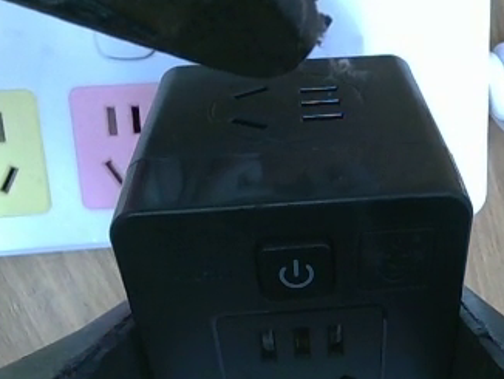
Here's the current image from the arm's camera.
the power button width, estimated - 13 millimeters.
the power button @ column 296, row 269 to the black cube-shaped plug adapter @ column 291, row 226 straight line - 9 millimeters.
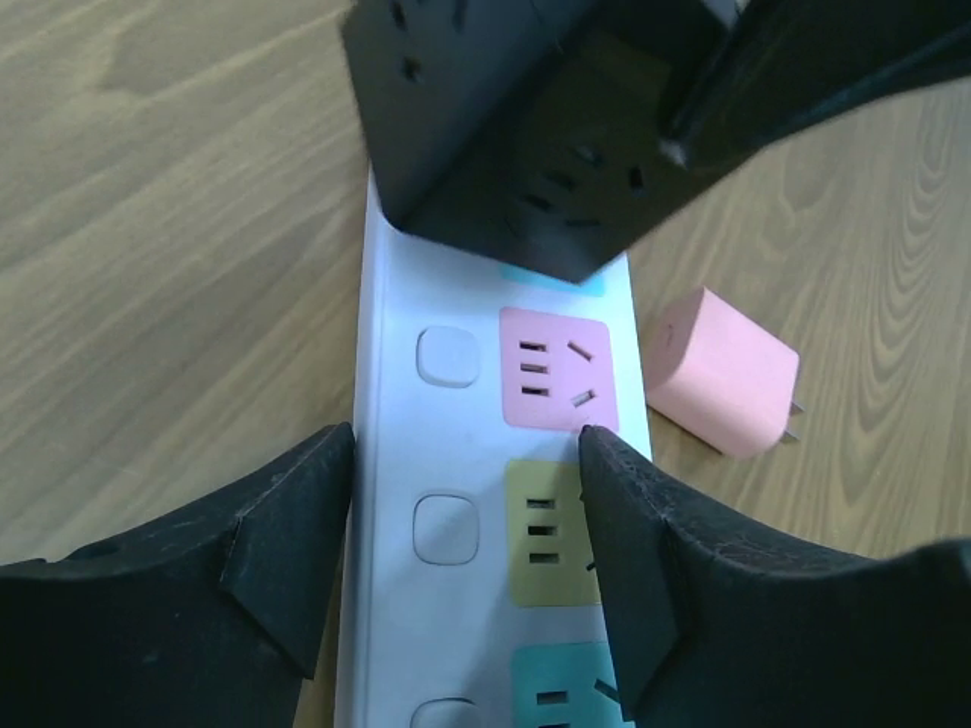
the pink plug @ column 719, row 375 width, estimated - 50 millimeters.
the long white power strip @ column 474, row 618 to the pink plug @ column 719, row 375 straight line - 107 millimeters.
